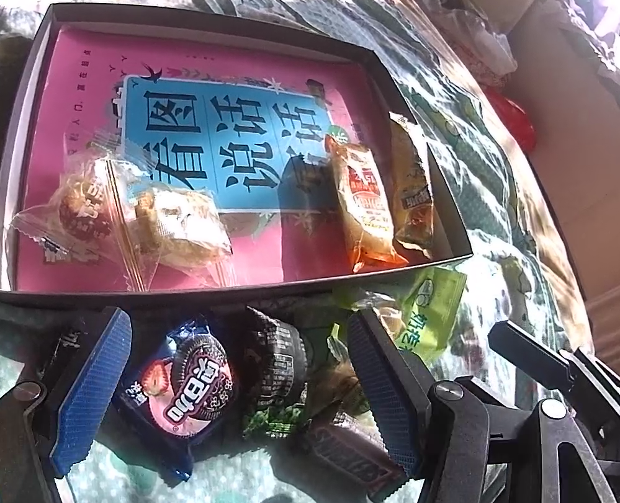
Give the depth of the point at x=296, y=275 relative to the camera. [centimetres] approximately 22.9 centimetres
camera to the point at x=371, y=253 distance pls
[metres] approximately 0.239 metres
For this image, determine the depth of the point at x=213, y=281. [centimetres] approximately 19.7 centimetres
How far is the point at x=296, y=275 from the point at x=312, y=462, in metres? approximately 0.112 metres
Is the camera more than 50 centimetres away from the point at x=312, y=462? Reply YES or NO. NO
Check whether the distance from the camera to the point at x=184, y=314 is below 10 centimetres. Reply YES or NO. NO
